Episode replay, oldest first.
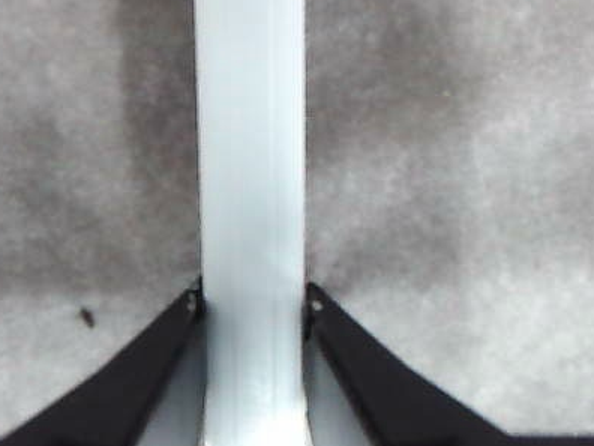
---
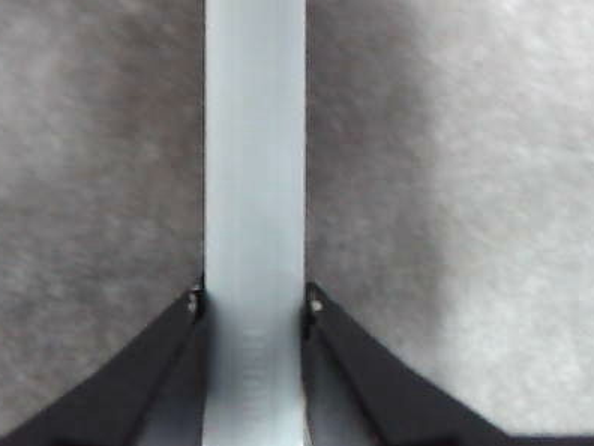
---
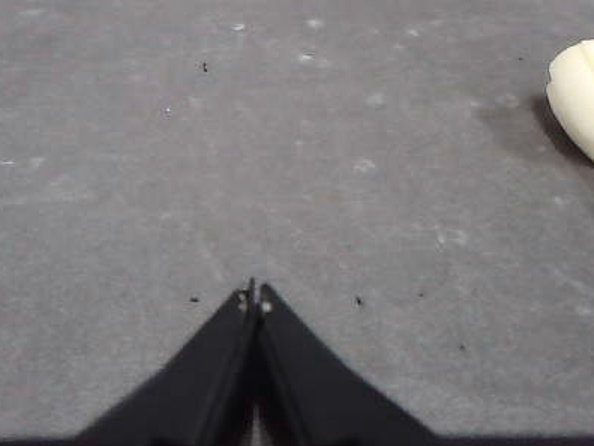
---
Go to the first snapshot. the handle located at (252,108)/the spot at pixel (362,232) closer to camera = handle located at (252,108)
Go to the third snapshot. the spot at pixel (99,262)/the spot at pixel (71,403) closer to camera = spot at pixel (71,403)
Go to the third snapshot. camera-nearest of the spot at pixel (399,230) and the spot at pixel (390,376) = spot at pixel (390,376)
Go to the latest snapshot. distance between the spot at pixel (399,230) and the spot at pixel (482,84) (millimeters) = 185
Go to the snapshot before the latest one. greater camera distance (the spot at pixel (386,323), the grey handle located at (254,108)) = spot at pixel (386,323)
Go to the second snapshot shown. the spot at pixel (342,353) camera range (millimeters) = 102
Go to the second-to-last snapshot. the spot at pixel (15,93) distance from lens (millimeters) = 132
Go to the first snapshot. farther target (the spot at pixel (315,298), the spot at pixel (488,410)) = spot at pixel (488,410)
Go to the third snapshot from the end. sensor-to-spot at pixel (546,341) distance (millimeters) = 145
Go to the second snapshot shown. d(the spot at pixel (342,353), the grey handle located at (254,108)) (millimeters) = 43
